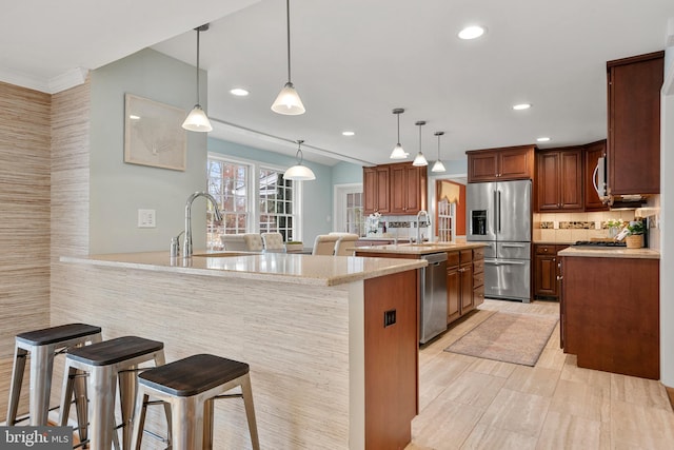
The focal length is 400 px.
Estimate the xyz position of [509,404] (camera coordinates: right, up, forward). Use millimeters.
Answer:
(1058, -1100, 2451)

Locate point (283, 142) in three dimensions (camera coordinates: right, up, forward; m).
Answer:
(-0.79, 1.21, 5.89)

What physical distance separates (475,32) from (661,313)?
2.20m

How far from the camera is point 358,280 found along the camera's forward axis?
1.48 m

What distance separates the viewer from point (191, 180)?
2.89 meters

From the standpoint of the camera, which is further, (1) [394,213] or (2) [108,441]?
(1) [394,213]

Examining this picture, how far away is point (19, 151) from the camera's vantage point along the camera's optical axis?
2.35 meters

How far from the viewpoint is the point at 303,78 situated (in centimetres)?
333

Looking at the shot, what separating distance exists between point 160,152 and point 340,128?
2745mm

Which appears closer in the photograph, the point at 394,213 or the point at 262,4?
the point at 262,4

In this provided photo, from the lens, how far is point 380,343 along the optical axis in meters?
1.70

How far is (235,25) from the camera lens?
2443 mm

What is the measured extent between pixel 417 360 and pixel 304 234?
19.9ft

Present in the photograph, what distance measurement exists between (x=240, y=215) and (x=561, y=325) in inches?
195

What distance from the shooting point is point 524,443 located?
78.8 inches

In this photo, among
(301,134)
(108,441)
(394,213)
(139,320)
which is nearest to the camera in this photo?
(108,441)

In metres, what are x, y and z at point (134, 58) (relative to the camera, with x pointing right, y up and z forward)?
(-1.29, 1.06, 2.53)

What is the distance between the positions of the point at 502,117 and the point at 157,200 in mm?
3676

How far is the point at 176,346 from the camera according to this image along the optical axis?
6.40ft

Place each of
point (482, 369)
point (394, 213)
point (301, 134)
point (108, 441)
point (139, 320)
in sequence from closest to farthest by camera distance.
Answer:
1. point (108, 441)
2. point (139, 320)
3. point (482, 369)
4. point (301, 134)
5. point (394, 213)

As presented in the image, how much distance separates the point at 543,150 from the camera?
20.1 ft

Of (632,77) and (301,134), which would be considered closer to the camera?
(632,77)

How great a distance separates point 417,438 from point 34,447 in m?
1.78
